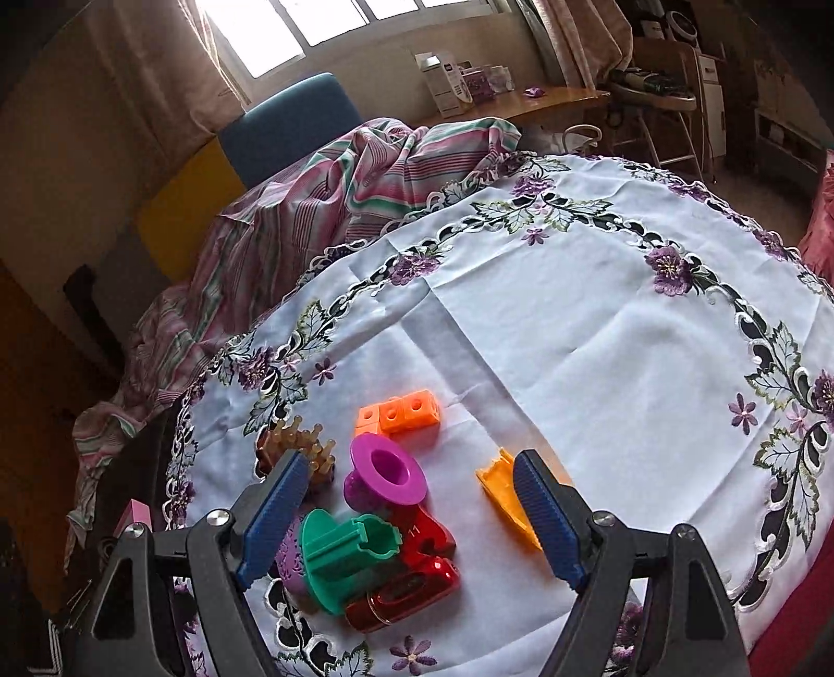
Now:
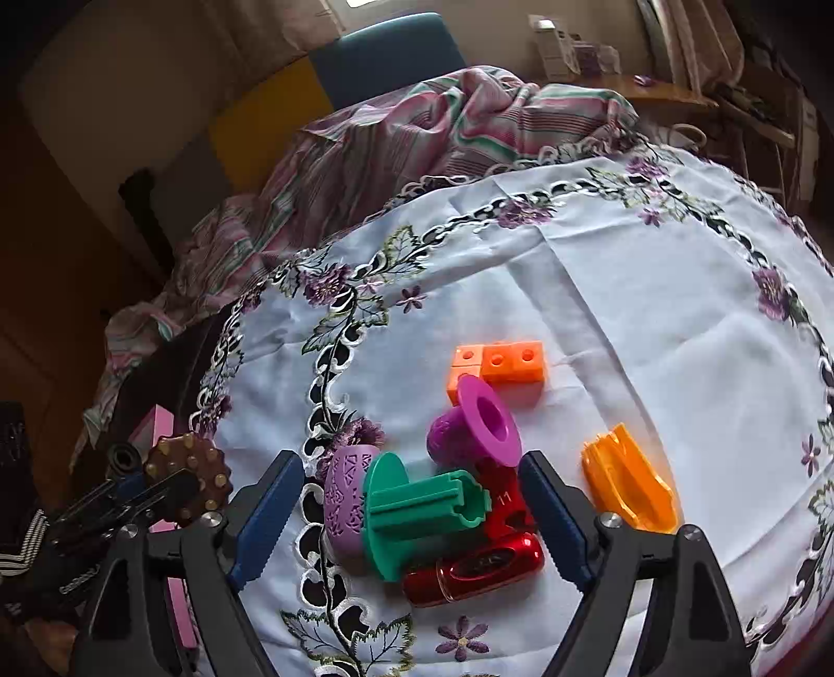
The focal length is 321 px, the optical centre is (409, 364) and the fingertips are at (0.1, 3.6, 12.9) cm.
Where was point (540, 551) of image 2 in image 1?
[451, 571]
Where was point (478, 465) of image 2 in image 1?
[388, 507]
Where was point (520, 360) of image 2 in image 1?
[411, 410]
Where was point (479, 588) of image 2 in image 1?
[407, 609]
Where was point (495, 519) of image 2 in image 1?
[409, 549]
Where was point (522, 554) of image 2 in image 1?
[432, 576]
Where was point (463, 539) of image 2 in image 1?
[388, 570]
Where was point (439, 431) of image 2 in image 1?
[348, 485]
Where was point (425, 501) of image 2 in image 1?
[340, 543]
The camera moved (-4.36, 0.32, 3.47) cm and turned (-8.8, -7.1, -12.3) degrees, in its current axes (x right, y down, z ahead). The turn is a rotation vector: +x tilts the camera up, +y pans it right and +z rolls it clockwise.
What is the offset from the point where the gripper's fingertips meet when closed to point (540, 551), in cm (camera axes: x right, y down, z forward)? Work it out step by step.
In image 1: (451, 571)
Lens distortion: too large to triangulate
Depth by eye: about 12.4 cm
Right of the camera: about 6.2 cm
Down from the camera: about 8.9 cm
From the fingertips = (right, down, depth) - fingertips = (6.2, 8.9, 12.4) - (0.1, 3.6, 12.9) = (6.1, 5.3, -0.5) cm
Between the fingers? no
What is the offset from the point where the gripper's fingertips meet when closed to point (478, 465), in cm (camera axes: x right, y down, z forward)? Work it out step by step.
In image 1: (388, 507)
Lens distortion: too large to triangulate
Depth by eye: about 16.9 cm
Right of the camera: about 3.8 cm
Down from the camera: about 5.6 cm
From the fingertips = (right, down, depth) - fingertips = (3.8, 5.6, 16.9) - (0.1, 3.6, 12.9) = (3.7, 2.0, 4.0) cm
Between the fingers? no
